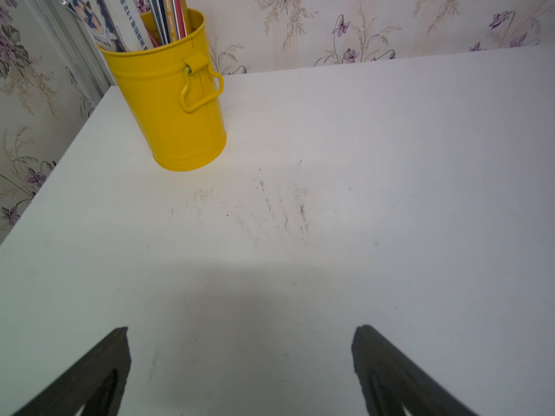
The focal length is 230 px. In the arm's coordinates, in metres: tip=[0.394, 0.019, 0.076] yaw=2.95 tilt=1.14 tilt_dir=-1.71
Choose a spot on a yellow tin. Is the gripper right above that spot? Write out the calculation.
Yellow tin: at (173, 108)
Going straight down, the gripper lands at: (257, 359)
Offset right in the picture ~ -0.064 m
Offset up in the picture ~ 0.174 m
Picture right, in the arm's axes = (cos(yaw), sin(yaw)) = (cos(2.95), sin(2.95)) = (-0.982, 0.190)
Picture up, in the arm's axes = (-sin(yaw), cos(yaw)) = (-0.190, -0.982)
Move = offset right * picture right + offset up * picture up = -0.064 * (-0.982, 0.190) + 0.174 * (-0.190, -0.982) = (0.030, -0.183) m
New position = tip + move = (0.394, 0.019) + (0.030, -0.183) = (0.424, -0.164) m
Distance to move = sqrt(0.030**2 + (-0.183)**2) = 0.185 m
Lined up (within 0.02 m)? 0.185 >= 0.02, so no
